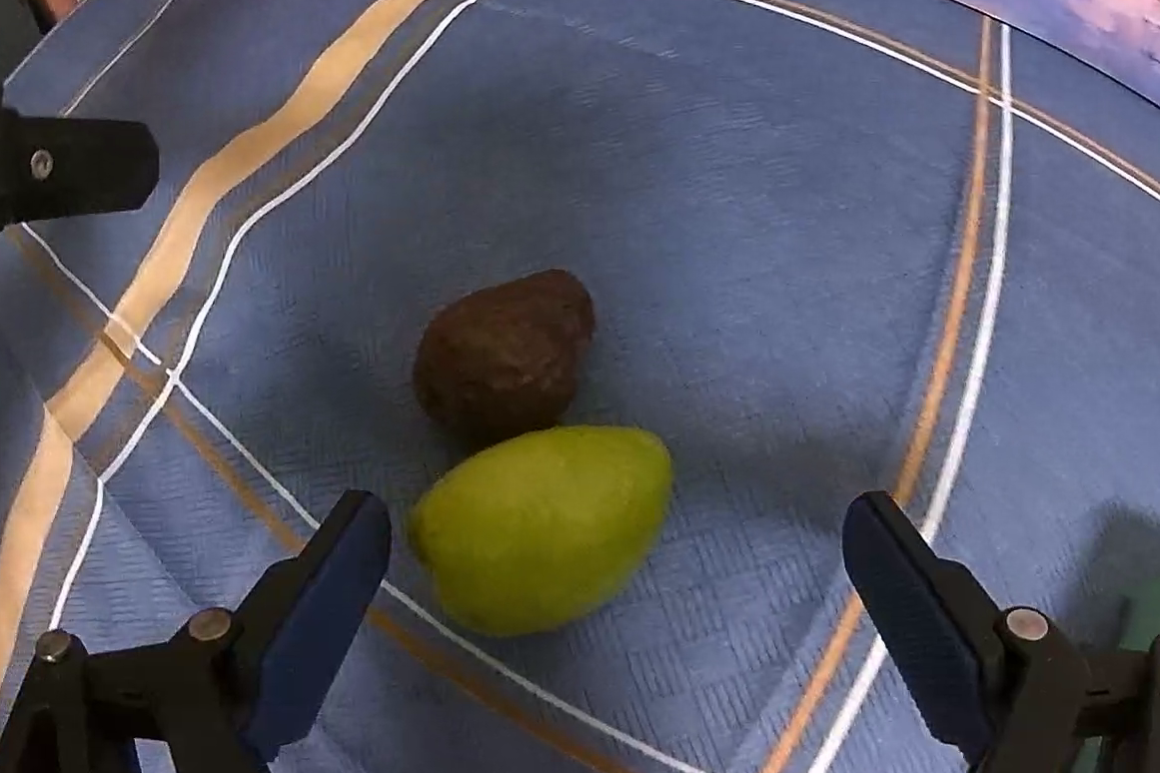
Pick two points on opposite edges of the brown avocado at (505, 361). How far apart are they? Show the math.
Real size ≈ 3.9 cm
Edge pixels: (414, 390), (592, 334)
Size in pixels = √((592 - 414)² + (390 - 334)²) = 187 px
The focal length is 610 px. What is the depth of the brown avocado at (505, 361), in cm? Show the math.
Depth = focal length · real size / size in pixels = 610 · 3.9 / 187 = 12.7 cm
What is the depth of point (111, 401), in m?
0.143
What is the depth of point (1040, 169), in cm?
16.0
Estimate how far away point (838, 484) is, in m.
0.125
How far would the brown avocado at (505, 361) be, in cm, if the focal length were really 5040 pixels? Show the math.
Depth = focal length · real size / size in pixels = 5040 · 3.9 / 187 = 105.1 cm
